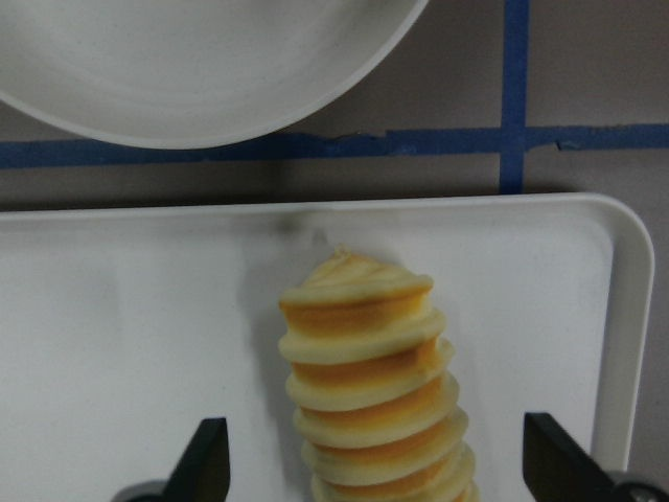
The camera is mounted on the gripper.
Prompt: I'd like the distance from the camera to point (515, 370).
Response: 216 millimeters

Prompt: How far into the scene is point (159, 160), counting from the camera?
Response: 187 millimeters

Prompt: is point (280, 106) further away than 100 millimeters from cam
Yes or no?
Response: yes

